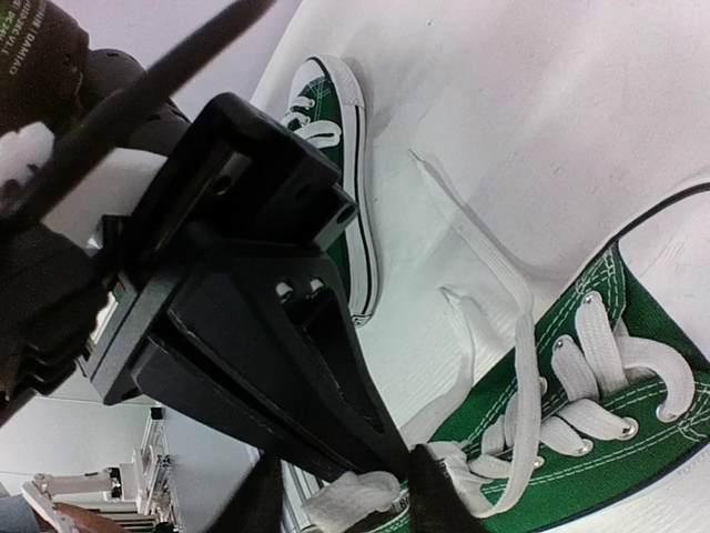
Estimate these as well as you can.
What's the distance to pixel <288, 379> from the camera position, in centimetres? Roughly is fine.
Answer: It's about 9 cm away.
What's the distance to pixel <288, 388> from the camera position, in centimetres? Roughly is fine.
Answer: It's about 9 cm away.
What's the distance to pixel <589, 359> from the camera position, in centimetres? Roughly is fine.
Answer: It's about 10 cm away.
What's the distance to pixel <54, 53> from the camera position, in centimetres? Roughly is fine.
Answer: It's about 8 cm away.
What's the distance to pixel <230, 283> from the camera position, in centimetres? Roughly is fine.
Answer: It's about 8 cm away.
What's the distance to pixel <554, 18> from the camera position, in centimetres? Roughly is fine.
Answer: It's about 17 cm away.
